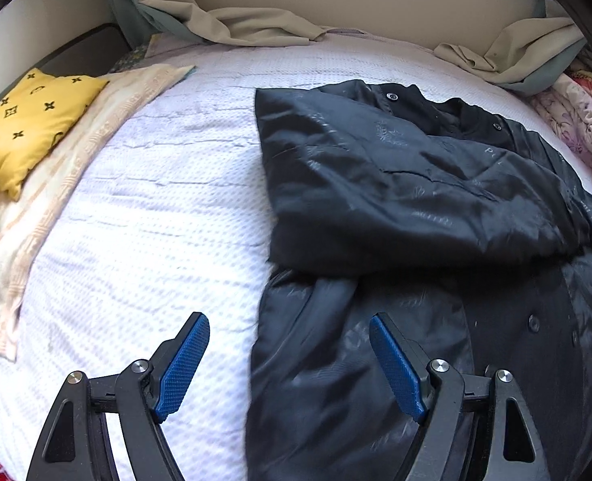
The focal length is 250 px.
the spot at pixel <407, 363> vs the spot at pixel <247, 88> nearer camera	The spot at pixel <407, 363>
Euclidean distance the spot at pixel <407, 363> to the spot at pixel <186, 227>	8.3 inches
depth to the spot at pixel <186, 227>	8.6 inches
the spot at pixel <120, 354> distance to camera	5.7 inches
